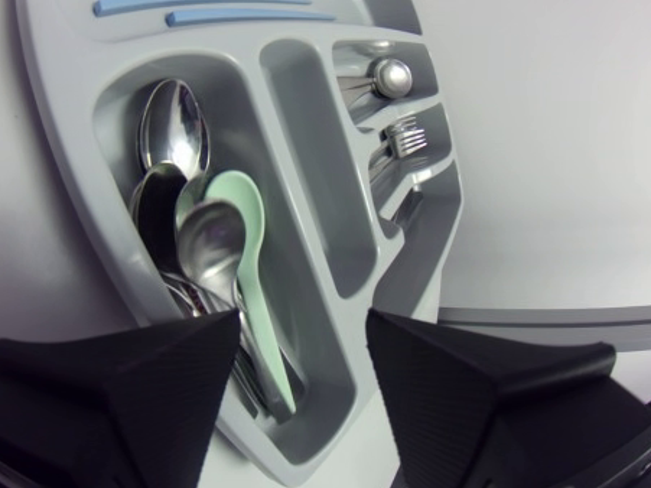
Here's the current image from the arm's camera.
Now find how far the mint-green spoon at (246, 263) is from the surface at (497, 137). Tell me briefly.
Roughly 21.6 inches.
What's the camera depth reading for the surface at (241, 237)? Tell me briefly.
Depth: 4.9 inches.
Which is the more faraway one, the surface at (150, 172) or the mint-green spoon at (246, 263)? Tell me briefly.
The more distant is the mint-green spoon at (246, 263).
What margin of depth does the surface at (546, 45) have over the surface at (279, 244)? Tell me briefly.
Roughly 9.0 inches.
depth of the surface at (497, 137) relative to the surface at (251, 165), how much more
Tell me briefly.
By about 15.3 inches.
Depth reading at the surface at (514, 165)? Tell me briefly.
I'd estimate 20.6 inches.
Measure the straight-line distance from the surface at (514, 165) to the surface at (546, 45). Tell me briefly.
The distance is about 9.1 inches.
